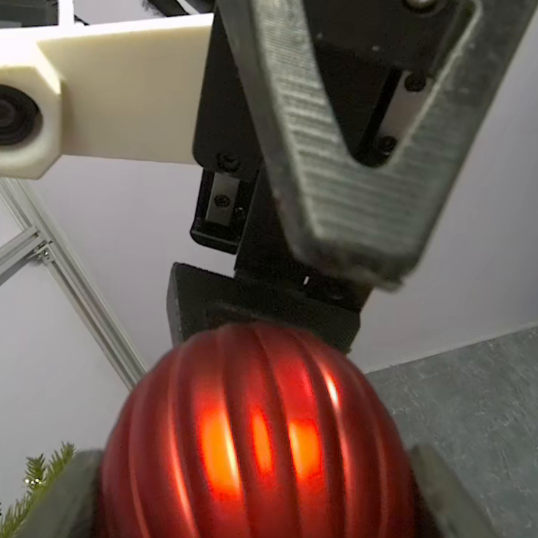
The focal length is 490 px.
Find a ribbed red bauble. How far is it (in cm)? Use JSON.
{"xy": [254, 536], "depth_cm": 6.6}
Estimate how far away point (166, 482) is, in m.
0.07
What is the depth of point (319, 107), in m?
0.08
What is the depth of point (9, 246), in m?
0.79
